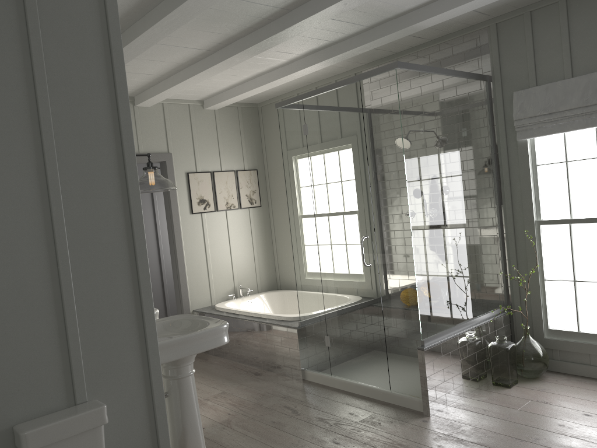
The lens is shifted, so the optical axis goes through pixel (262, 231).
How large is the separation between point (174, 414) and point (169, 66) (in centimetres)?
291

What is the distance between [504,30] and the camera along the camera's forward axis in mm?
3991

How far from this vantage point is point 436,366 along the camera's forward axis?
3.50m

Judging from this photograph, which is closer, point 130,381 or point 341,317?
point 130,381

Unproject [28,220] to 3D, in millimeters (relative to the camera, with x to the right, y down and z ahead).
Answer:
(-915, -44, 2019)

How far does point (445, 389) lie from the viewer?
3554 millimetres

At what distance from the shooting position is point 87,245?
2159mm

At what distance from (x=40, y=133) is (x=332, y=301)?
2662mm

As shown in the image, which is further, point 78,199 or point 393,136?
point 393,136

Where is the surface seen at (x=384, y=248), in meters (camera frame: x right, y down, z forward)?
(0.86, 0.12, 3.63)

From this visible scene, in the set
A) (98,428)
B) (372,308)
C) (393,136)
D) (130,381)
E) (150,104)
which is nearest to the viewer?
(98,428)

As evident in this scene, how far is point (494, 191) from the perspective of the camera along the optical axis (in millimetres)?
4163

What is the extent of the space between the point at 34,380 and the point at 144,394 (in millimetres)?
484

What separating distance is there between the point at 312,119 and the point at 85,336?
8.40 ft

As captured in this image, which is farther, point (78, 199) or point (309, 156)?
point (309, 156)

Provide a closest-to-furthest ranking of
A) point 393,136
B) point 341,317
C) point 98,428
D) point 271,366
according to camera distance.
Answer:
1. point 98,428
2. point 393,136
3. point 341,317
4. point 271,366

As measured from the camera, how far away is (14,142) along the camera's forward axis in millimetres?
1994

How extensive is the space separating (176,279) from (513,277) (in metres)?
3.32

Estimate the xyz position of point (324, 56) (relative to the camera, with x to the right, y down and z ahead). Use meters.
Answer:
(0.53, -1.49, 4.38)

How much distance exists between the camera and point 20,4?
202 cm

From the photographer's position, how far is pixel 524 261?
4.08m

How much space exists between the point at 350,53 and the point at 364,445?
2988mm

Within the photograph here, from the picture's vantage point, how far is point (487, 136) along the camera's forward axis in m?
4.12
